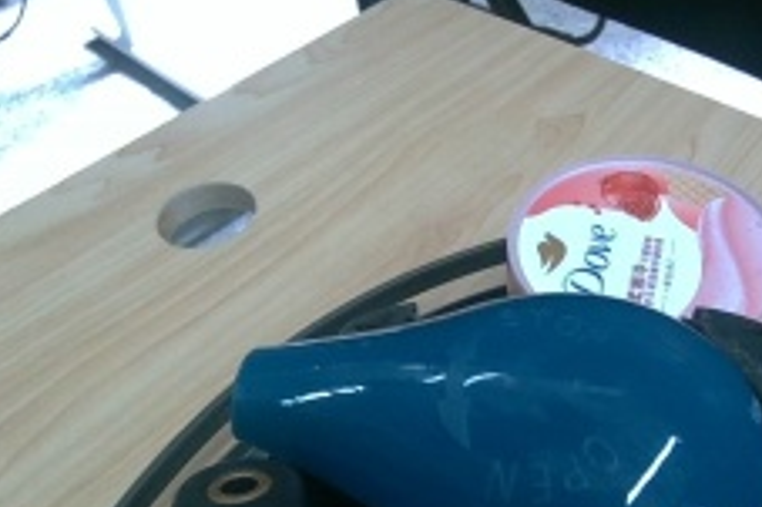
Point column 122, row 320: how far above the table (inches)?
Its height is 0.0 inches.
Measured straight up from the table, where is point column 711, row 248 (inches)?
It's 2.9 inches up.
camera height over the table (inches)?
It's 9.7 inches up.
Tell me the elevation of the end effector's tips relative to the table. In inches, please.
The tips are 6.0 inches up.
